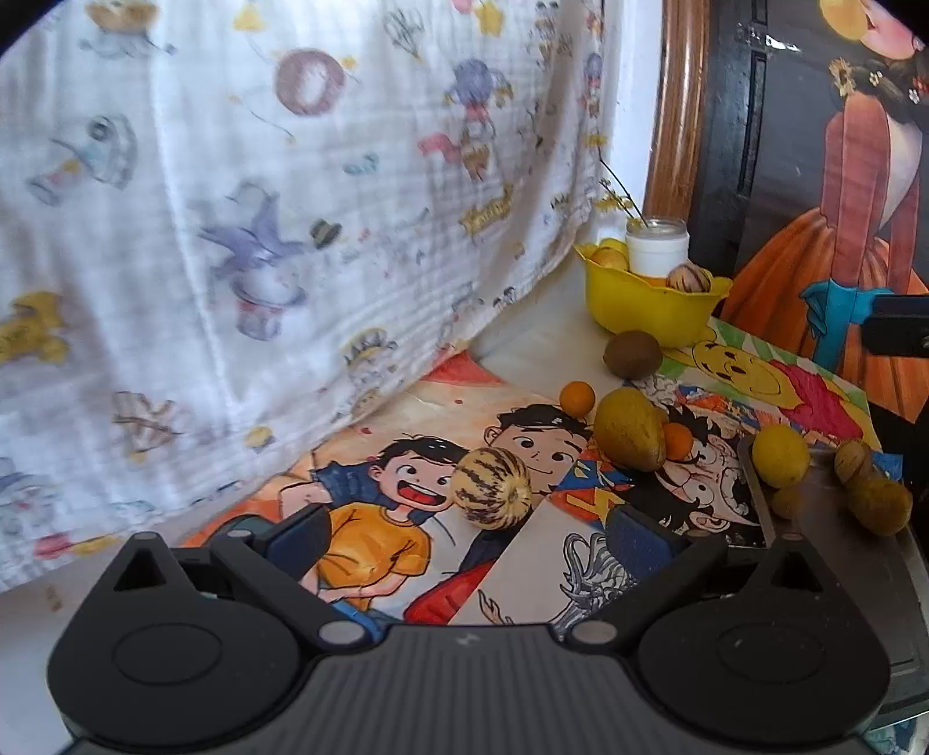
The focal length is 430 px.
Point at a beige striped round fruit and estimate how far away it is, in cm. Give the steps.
Location: (492, 488)
Edge pixels: (484, 447), (498, 528)
Span in pixels = √((498 − 484)² + (528 − 447)²) = 82 px
Actual span ≈ 5.0 cm
Depth = focal length × actual span ÷ span in pixels = 430 × 5.0 ÷ 82 = 26.2 cm
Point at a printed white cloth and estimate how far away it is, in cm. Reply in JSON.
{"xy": [262, 211], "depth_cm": 15.6}
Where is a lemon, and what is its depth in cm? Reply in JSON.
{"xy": [778, 449], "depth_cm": 29.5}
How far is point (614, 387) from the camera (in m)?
0.434
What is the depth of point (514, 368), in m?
0.448
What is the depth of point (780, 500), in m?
0.277
